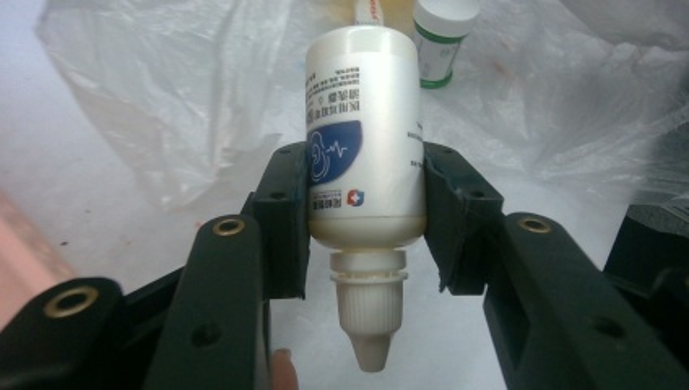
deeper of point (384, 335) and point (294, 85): Point (294, 85).
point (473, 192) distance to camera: 67 millimeters.
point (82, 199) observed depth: 185 millimeters.
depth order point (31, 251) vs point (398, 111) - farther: Point (31, 251).
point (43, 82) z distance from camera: 224 millimeters.
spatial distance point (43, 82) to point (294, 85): 160 millimeters.
